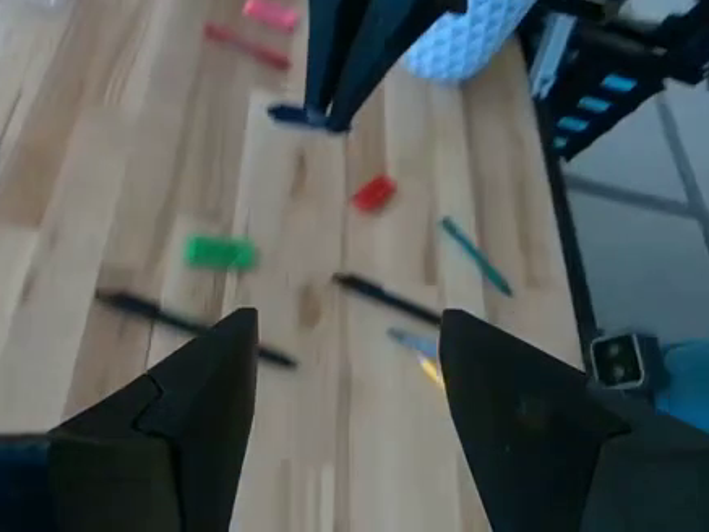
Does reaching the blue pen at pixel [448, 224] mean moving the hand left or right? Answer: right
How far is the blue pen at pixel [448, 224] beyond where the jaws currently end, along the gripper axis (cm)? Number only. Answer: 36.1
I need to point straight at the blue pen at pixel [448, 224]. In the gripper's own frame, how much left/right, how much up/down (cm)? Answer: 11.4 to the right, 9.1 down
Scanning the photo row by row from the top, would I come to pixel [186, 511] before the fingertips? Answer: no
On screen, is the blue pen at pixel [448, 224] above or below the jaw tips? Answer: above
